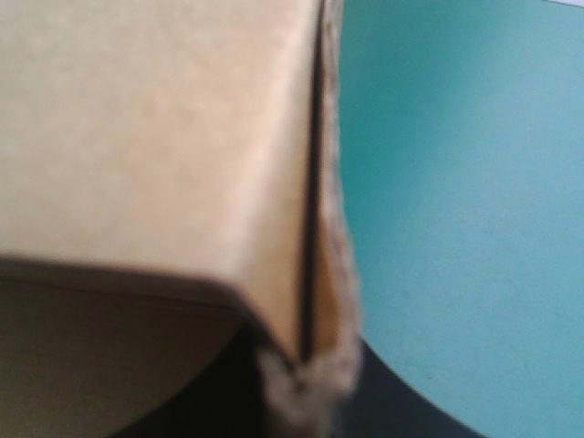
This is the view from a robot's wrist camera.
Seen from the camera, the spot at pixel (560, 300) lies at a depth of 0.27 m.
The direct distance between the spot at pixel (561, 411) and the spot at pixel (352, 202) works out to 0.17 m.
distance from the spot at pixel (560, 300) to the spot at pixel (538, 35) is roughly 0.26 m
Seen from the camera, the spot at pixel (381, 209) lies at a depth of 0.32 m.
